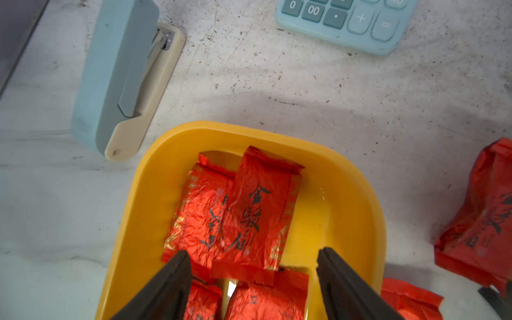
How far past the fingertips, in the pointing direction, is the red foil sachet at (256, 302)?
The red foil sachet at (256, 302) is 1.7 cm ahead.
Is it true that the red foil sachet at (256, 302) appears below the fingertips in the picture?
Yes.
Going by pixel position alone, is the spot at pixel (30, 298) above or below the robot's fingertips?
In the photo, the spot at pixel (30, 298) is below the robot's fingertips.
